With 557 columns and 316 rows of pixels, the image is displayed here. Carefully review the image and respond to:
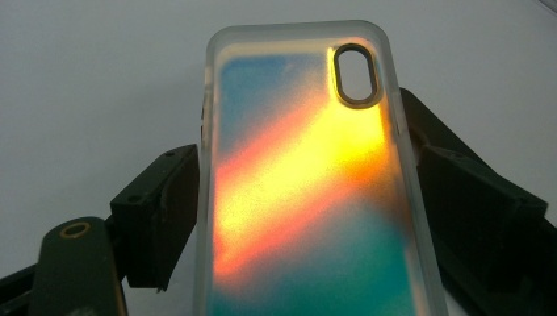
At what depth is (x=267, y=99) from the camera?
0.094 meters

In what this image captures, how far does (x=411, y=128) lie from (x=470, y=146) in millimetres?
52

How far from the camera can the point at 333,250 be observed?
0.080 m

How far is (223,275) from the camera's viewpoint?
0.262 feet

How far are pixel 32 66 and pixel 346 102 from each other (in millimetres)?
185

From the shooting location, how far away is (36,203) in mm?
135

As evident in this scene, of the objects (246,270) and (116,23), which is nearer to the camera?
(246,270)

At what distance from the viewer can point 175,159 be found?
0.085 metres

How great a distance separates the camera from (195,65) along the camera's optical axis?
0.185 meters

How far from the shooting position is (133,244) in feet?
0.224

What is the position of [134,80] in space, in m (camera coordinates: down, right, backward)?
(-0.047, -0.087, -0.173)

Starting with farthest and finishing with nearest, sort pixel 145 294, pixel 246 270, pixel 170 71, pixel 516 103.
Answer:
pixel 516 103 → pixel 170 71 → pixel 145 294 → pixel 246 270

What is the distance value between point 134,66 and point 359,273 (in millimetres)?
174

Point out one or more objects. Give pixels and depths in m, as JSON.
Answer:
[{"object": "iridescent phone case", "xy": [302, 191], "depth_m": 0.085}]

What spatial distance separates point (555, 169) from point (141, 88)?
0.912 feet

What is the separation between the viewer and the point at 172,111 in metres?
0.167

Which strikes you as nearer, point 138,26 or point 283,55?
point 283,55

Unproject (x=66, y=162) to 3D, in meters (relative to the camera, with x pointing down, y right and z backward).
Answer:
(0.003, -0.108, -0.145)
